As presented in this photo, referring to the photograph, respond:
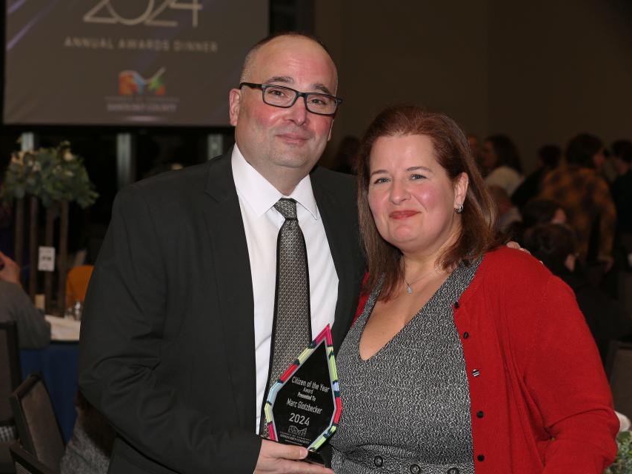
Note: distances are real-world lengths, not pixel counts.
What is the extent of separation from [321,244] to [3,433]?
9.24 feet

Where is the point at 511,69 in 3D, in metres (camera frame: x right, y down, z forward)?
(2.56, -2.20, 12.03)

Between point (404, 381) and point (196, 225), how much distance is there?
0.61 metres

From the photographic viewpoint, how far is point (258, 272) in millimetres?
2167

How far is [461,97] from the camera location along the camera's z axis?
12239 millimetres

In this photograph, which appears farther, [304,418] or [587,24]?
[587,24]

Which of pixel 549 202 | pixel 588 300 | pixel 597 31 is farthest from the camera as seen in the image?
pixel 597 31

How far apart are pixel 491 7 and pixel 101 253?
1109 cm

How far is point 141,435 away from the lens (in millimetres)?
1961

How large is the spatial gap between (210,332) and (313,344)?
0.23 m

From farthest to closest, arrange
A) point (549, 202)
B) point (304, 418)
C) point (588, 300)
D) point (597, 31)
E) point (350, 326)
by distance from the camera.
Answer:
1. point (597, 31)
2. point (549, 202)
3. point (588, 300)
4. point (350, 326)
5. point (304, 418)

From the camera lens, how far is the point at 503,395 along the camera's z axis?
207cm

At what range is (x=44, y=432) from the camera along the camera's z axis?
323 centimetres

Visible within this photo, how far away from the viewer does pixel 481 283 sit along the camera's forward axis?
7.15ft

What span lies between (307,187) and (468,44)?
10.4 m

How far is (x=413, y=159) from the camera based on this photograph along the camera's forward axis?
7.41ft

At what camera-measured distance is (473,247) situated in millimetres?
2286

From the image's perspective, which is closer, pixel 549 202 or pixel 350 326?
pixel 350 326

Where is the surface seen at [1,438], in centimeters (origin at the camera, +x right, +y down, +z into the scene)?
(-155, 99, 451)

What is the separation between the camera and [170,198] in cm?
211

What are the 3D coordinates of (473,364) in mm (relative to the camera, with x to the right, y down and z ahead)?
(360, 290, 2098)

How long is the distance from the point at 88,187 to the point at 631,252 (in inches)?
205

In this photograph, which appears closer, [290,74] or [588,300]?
[290,74]
